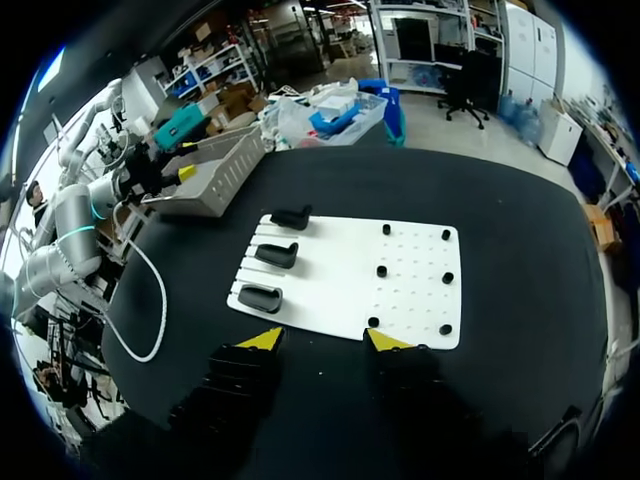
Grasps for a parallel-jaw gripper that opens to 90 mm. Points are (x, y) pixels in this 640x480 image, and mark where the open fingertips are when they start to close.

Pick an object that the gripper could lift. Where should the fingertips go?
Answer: [[260, 320], [272, 283]]

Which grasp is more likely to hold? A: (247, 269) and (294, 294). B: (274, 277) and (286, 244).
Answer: B

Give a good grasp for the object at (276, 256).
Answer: [[275, 276], [285, 245]]

